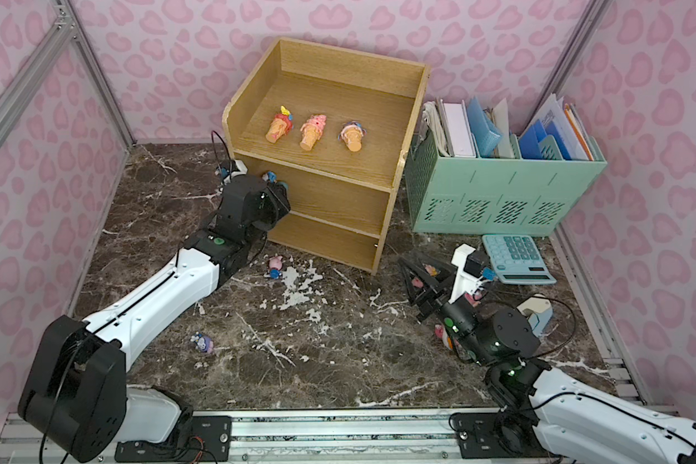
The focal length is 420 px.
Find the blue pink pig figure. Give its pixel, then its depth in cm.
(276, 262), 95.3 cm
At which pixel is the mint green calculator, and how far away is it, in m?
(518, 259), 0.962 m
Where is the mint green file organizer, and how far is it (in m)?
(448, 194), 0.909 m
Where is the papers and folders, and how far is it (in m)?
(465, 128), 0.881 m
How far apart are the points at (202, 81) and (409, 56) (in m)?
0.553
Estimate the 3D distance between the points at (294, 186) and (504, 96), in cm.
68.5
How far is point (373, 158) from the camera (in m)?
0.757
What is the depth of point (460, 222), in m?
0.987
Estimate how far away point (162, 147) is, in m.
1.236
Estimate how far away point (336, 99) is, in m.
0.869
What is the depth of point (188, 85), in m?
1.131
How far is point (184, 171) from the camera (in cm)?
117.6
